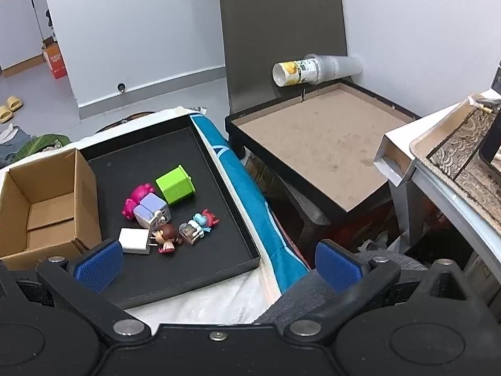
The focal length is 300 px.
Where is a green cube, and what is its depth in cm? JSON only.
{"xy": [177, 185], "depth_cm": 47.8}
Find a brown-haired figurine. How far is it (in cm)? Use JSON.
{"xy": [168, 234], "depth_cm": 43.0}
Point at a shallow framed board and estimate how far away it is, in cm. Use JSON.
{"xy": [125, 162], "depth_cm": 58.9}
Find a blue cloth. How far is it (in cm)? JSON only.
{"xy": [288, 267], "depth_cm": 40.1}
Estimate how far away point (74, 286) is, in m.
0.07
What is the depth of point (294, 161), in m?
0.58
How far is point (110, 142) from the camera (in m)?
0.60
